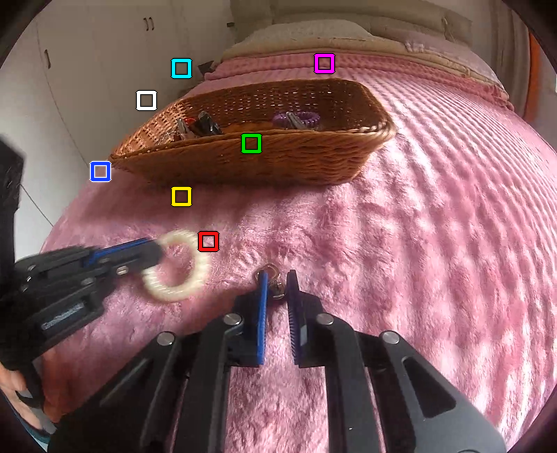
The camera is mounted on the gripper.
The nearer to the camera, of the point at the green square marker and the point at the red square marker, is the point at the green square marker.
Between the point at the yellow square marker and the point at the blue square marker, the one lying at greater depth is the point at the blue square marker.
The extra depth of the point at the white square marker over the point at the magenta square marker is 16 in.
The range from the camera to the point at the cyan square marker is 51 in.
